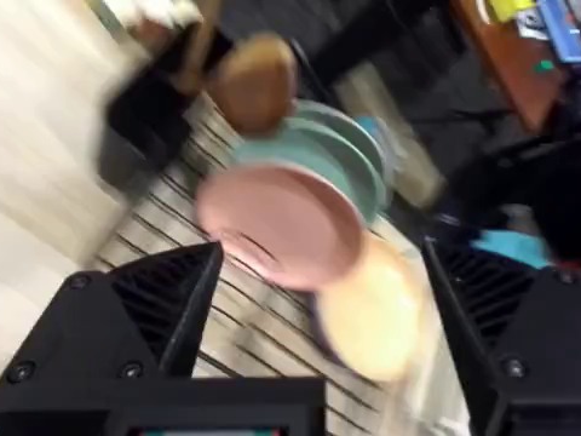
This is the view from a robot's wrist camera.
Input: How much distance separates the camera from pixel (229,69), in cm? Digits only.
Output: 31.5
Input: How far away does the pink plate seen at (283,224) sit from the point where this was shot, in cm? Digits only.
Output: 46.5
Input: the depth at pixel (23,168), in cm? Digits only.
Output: 42.3
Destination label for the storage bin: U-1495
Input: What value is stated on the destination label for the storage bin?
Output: The stated value is U-1495.
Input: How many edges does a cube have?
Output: A cube has twelve edges.
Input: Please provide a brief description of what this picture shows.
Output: The picture is a blurry view past a black gripper of a rack holding several round, pastel-coloured pieces of dishware, with a cluttered area behind it.
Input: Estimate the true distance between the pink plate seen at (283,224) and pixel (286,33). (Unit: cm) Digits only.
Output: 166.5
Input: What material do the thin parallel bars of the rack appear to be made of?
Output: The bars appear to be made of metal.
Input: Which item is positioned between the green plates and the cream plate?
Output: The pink plate
